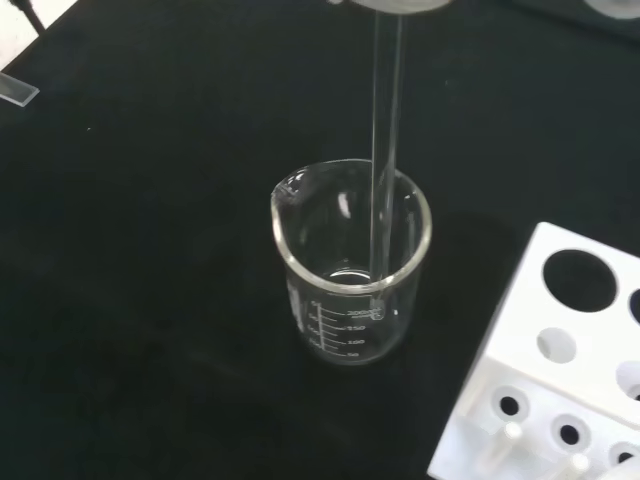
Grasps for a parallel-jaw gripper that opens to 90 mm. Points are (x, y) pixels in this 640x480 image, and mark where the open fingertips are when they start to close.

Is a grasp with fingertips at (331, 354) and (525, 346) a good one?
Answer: No

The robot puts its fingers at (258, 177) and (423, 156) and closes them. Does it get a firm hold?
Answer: No

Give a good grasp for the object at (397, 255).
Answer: [[254, 252], [445, 254]]

